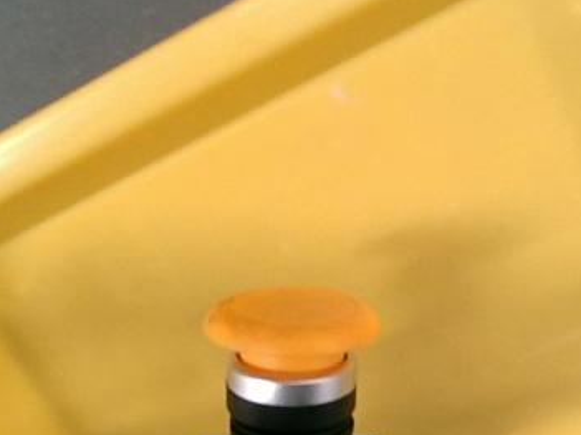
Q1. Estimate depth: the small orange-yellow-capped push-button switch at (290, 358).
A1. 134 mm

Q2. Say whether the spot at pixel (192, 277) is located less than 400 mm from the camera that shot this. (yes/no)
A2. Yes

Q3. The small orange-yellow-capped push-button switch at (290, 358) and the spot at pixel (20, 22): distance?
A3. 130 mm

Q4. What is the distance between the camera and the spot at pixel (123, 52)?
A4. 191 mm

